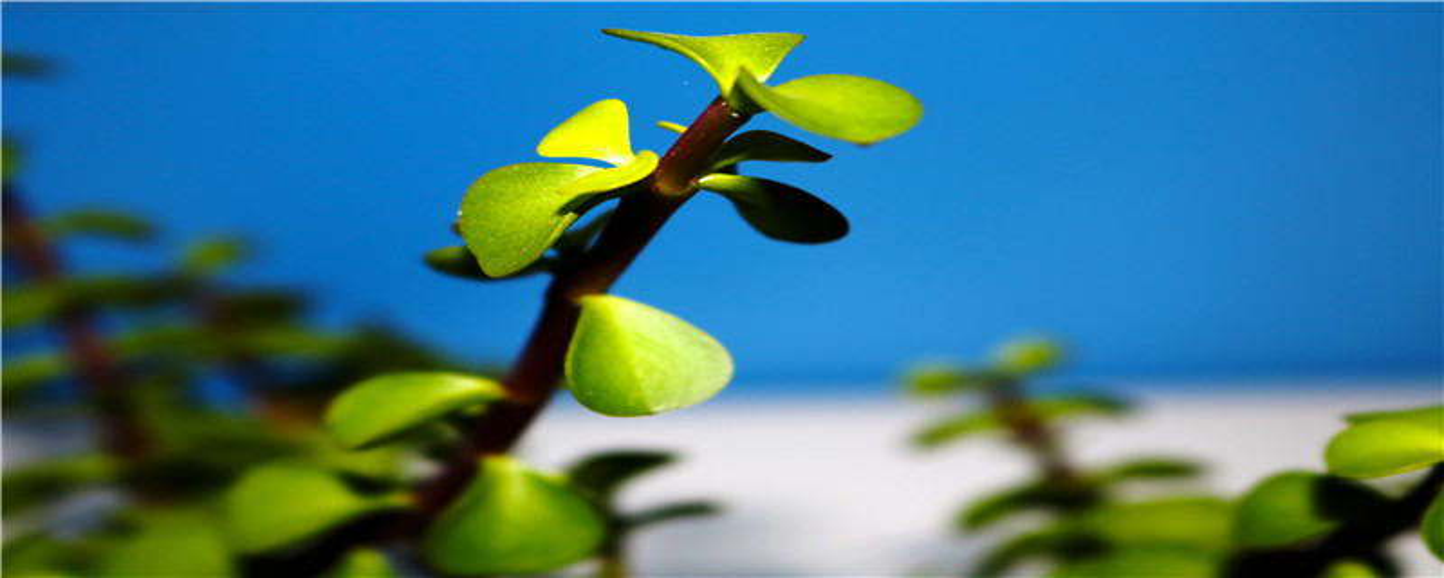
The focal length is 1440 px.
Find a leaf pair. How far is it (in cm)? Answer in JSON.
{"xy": [791, 98], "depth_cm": 10.5}
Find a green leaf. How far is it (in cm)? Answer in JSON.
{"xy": [724, 53], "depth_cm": 11.1}
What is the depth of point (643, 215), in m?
0.118
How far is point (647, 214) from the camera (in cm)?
11.7
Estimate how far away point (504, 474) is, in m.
0.138
